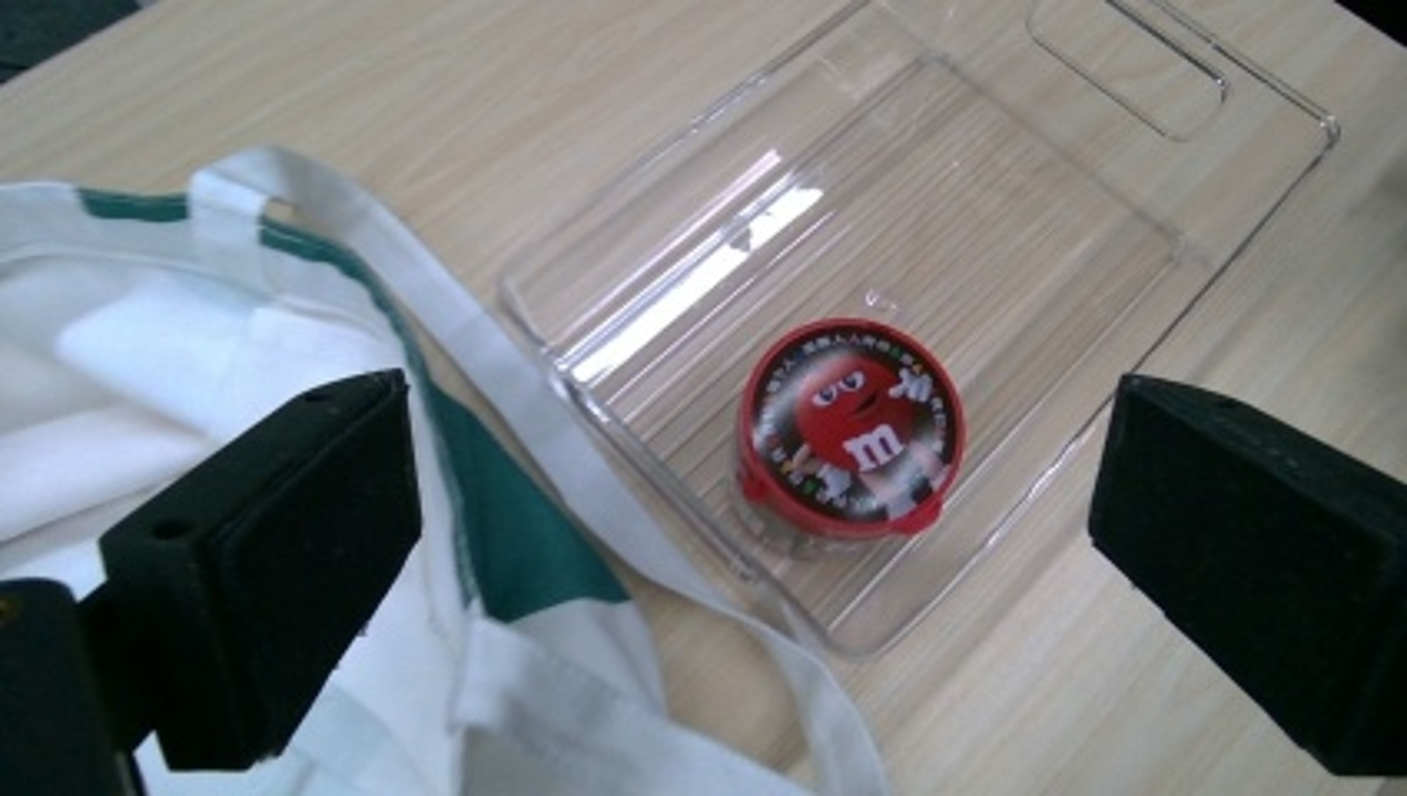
Of the bag located at [187, 310] and the round red candy tin located at [851, 412], which is a longer way from the camera?
a. the bag b. the round red candy tin
-> a
Determine whether the round red candy tin located at [851, 412] is narrower than 38 millimetres.
a. Yes b. No
-> b
